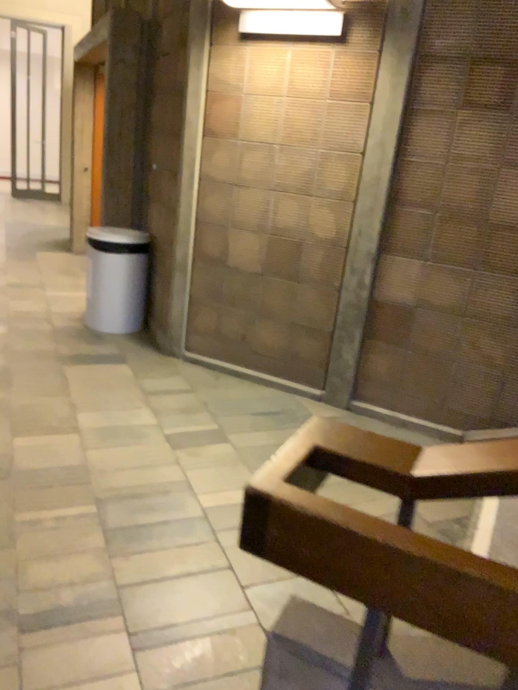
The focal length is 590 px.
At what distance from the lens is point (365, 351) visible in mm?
3400

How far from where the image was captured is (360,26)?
2998 mm

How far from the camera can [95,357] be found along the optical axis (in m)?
3.89

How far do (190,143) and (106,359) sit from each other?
1.48 m

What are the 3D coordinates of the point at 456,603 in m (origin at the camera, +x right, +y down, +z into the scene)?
(0.26, 0.34, 0.77)

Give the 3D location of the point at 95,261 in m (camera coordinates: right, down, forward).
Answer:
(-1.19, -0.61, 4.24)

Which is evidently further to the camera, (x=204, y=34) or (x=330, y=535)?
(x=204, y=34)

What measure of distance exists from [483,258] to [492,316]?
30 centimetres

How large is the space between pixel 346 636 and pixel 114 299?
3.46m

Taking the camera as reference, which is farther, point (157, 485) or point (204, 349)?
point (204, 349)

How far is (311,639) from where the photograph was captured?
3.88ft

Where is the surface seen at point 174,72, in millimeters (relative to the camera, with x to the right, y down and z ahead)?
(-572, -1845, 3946)

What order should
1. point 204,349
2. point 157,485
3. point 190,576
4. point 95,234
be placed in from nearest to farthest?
1. point 190,576
2. point 157,485
3. point 204,349
4. point 95,234

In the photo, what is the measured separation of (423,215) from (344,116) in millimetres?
688

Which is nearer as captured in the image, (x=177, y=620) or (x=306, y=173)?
(x=177, y=620)

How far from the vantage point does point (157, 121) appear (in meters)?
4.39

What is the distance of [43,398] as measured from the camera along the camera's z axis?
3.20 m

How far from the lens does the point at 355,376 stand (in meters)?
3.45

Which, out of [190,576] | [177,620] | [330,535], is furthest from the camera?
[190,576]

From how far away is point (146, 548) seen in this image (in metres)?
2.13

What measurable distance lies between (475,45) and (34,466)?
9.24 ft

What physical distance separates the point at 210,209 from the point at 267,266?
524mm

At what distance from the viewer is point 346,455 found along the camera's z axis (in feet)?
3.33
